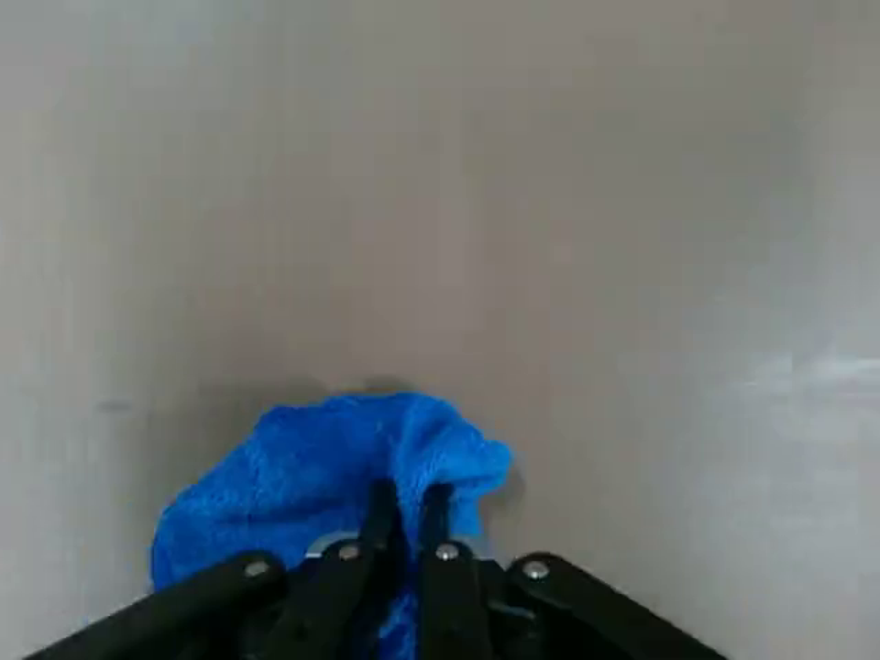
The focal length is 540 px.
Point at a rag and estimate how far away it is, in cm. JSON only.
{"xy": [330, 466], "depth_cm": 14.9}
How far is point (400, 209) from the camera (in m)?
0.165
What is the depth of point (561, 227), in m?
0.171
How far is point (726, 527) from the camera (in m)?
0.181
